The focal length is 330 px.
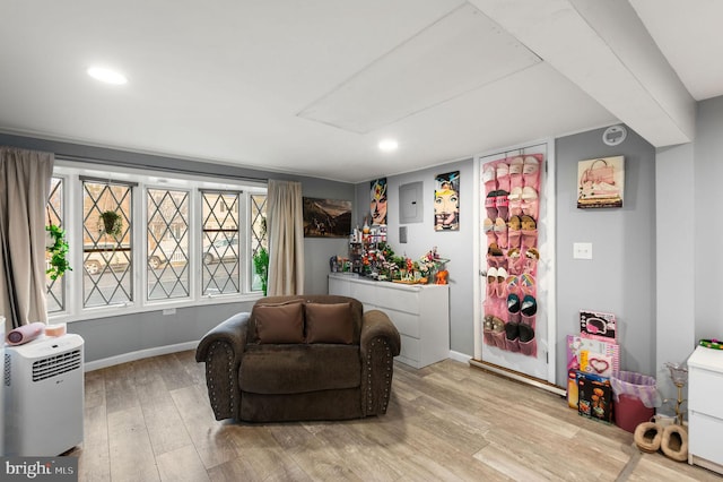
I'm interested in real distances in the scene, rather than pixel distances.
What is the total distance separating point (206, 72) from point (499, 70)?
162cm

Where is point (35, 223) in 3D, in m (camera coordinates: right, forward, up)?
(-2.85, 2.85, 0.15)

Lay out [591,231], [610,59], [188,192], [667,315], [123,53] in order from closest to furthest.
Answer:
[610,59] < [123,53] < [667,315] < [591,231] < [188,192]

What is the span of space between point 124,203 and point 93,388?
1.95 m

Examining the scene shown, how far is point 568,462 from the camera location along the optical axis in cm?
201

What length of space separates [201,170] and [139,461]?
2898 millimetres

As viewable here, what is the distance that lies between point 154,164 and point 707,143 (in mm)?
4762

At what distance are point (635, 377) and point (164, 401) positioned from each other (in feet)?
12.4

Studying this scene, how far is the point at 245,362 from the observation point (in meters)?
2.38

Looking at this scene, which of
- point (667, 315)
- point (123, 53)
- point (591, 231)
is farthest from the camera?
point (591, 231)

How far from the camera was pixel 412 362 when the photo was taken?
3.59m

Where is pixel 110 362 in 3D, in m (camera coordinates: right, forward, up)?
(-2.66, 3.45, -1.28)

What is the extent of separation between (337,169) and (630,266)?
3.19m

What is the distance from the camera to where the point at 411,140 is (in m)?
3.05

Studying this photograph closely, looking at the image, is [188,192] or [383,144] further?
[188,192]

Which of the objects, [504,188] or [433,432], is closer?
[433,432]

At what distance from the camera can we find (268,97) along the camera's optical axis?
84.7 inches

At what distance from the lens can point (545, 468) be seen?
1.94m

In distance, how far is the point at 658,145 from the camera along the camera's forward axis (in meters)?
2.22

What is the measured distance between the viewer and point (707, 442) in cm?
189

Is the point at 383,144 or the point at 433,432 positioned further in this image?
the point at 383,144

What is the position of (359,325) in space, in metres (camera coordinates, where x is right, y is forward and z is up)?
(-0.01, 2.88, -0.74)

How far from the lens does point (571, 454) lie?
208 centimetres
